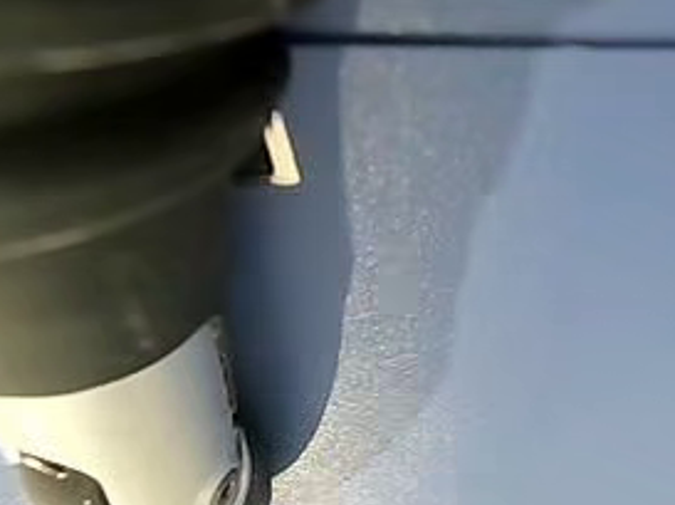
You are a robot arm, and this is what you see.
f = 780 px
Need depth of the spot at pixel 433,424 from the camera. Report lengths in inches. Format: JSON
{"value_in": 4.5}
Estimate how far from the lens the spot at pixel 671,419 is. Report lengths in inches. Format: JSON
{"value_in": 3.9}
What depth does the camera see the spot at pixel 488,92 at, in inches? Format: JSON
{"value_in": 3.0}
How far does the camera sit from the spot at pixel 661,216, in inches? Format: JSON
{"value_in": 3.3}
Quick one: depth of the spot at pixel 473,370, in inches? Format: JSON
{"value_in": 4.1}
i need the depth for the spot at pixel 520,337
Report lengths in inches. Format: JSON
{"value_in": 3.9}
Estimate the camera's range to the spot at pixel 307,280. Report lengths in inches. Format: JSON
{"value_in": 3.9}
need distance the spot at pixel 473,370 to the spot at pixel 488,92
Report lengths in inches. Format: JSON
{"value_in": 1.7}
